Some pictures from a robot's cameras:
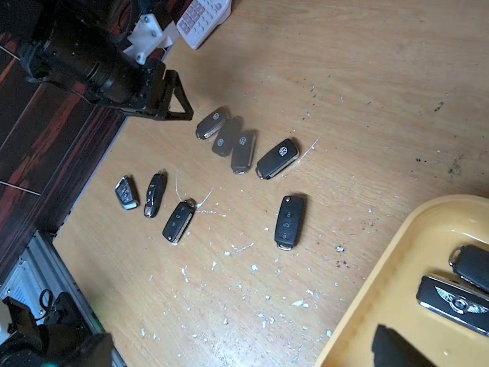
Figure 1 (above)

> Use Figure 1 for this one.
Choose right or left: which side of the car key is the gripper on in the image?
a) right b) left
b
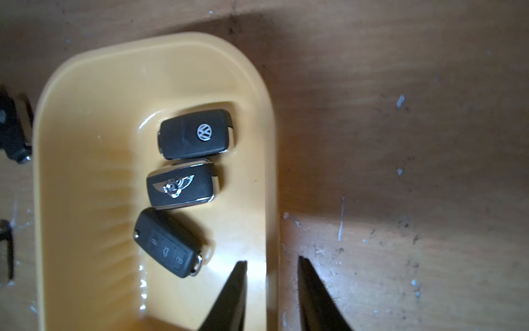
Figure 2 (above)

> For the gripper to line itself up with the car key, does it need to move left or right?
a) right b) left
b
